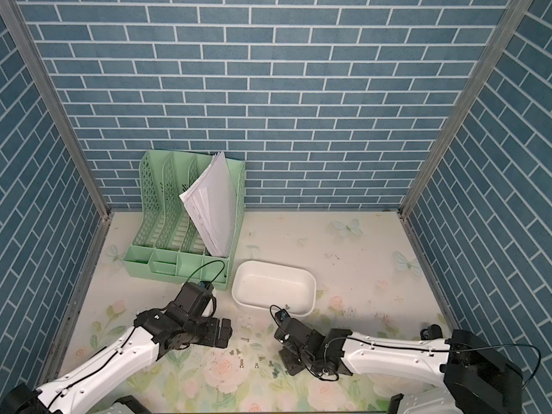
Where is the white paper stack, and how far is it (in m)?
(209, 201), 0.923 m
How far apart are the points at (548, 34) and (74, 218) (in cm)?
133.5
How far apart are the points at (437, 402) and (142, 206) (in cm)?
92.5
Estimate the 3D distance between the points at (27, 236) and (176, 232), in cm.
46.3
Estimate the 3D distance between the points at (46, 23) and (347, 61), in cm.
76.9
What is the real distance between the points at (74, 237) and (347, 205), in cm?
101.2
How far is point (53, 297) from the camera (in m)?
0.94
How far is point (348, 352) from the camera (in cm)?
58.5
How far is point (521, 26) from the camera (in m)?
0.76
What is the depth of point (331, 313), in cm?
95.7
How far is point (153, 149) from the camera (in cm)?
105.1
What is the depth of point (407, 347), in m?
0.52
